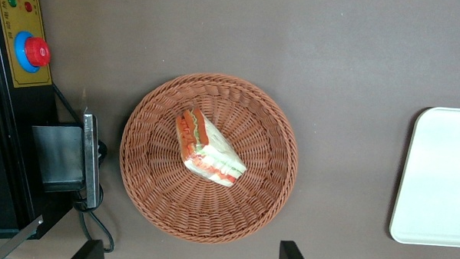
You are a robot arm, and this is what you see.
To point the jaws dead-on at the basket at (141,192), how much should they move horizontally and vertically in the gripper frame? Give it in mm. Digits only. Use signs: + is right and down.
-117, 83
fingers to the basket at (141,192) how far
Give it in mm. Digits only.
380
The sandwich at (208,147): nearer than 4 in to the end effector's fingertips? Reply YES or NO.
NO
